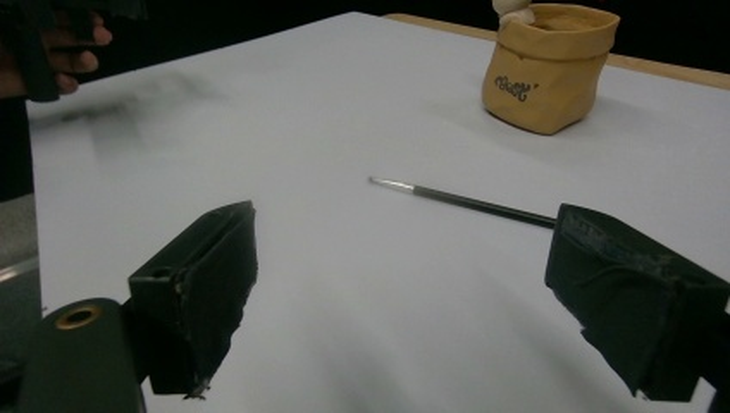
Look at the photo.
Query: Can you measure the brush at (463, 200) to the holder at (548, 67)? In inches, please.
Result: 4.5 inches
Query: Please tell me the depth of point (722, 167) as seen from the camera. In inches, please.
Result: 9.4 inches
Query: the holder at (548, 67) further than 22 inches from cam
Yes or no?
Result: no
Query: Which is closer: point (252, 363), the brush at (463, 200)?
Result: point (252, 363)
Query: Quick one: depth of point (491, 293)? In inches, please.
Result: 7.2 inches
